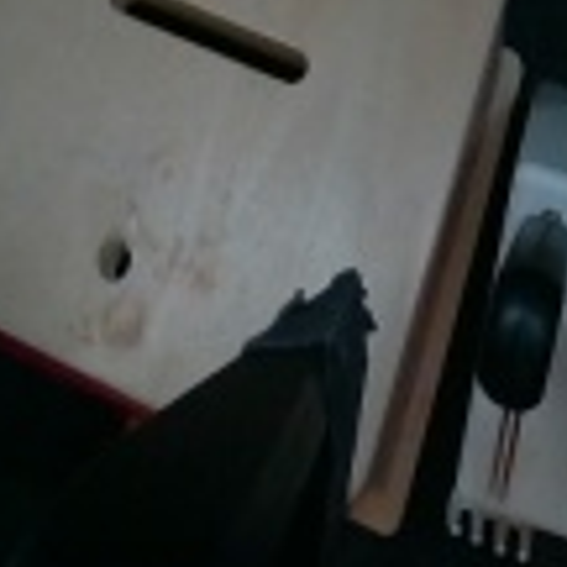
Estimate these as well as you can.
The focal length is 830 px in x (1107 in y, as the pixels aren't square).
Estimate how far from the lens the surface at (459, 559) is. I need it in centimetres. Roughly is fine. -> 30
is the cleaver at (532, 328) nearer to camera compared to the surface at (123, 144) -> yep
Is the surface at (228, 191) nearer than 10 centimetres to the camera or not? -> nope
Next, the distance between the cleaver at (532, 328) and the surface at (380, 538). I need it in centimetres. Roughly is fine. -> 19
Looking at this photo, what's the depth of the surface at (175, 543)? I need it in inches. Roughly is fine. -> 3
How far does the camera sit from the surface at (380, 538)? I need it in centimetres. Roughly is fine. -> 31
